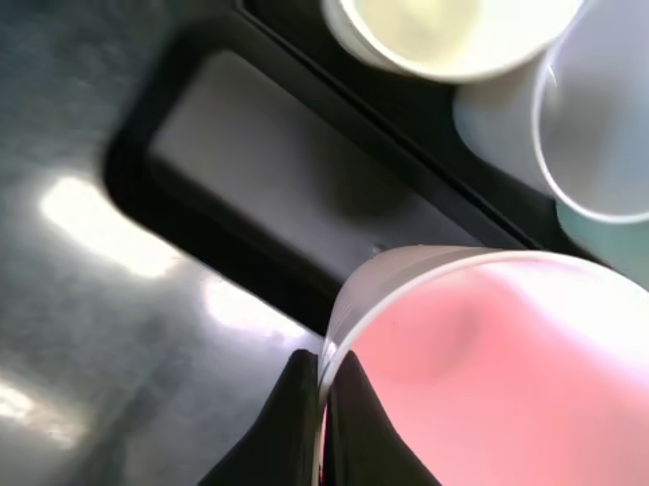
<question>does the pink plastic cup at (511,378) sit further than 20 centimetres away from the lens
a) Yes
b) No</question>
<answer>b) No</answer>
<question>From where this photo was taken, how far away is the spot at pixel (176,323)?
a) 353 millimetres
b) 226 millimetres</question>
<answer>b) 226 millimetres</answer>
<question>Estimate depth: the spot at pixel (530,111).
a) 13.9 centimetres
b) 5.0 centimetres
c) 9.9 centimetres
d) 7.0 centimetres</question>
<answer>a) 13.9 centimetres</answer>
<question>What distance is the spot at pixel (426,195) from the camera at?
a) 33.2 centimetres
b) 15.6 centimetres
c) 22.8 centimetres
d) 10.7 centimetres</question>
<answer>c) 22.8 centimetres</answer>
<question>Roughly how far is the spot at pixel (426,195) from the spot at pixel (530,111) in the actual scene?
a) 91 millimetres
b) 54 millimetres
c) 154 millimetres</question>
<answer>a) 91 millimetres</answer>
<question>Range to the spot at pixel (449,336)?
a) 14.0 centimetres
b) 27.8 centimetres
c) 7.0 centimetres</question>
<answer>a) 14.0 centimetres</answer>
